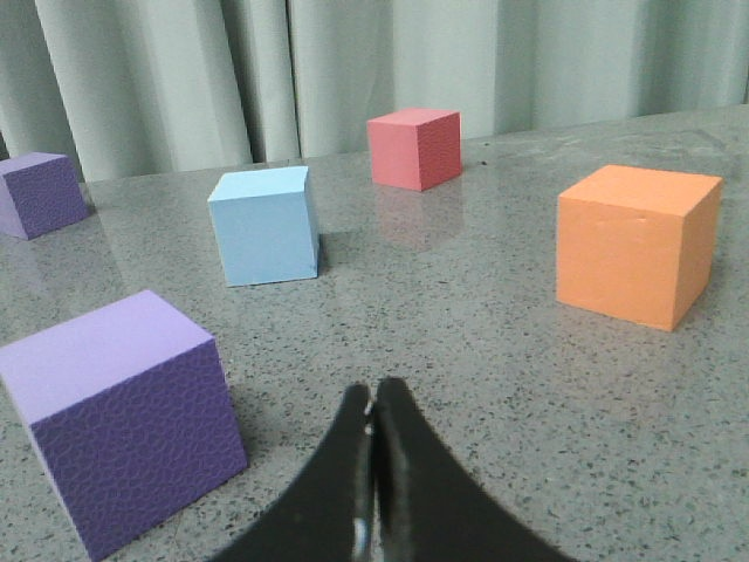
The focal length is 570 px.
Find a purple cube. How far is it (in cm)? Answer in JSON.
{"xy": [123, 412], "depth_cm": 18.9}
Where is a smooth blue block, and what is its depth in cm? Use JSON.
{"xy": [266, 224], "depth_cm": 36.3}
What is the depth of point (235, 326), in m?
0.334
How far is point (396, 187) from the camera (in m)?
0.536
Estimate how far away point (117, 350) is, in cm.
20.3
